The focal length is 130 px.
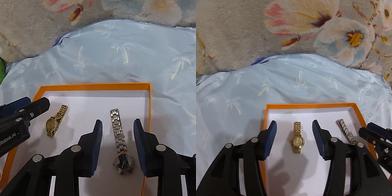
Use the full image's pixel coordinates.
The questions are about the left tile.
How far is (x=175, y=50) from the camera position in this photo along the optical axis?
0.586ft

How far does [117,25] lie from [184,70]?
0.16m

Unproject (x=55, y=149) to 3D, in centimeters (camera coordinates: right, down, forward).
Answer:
(-6.8, 7.9, 18.2)

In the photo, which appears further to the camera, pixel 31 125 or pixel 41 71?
pixel 41 71

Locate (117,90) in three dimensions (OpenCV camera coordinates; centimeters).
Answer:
(2.9, -1.1, 18.8)

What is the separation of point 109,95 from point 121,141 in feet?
0.25

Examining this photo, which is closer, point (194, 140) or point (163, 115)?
point (194, 140)

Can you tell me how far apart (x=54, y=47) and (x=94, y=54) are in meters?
0.17

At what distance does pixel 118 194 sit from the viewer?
118mm

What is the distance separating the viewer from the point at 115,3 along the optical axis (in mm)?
213

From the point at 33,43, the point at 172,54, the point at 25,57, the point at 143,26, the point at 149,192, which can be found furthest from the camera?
the point at 25,57

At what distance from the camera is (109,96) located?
0.20m

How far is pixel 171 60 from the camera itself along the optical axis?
0.17 meters

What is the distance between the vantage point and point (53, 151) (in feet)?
0.59

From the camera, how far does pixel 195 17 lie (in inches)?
6.99

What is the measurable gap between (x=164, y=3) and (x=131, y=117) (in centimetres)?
22.3

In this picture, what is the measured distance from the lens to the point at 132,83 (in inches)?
6.76
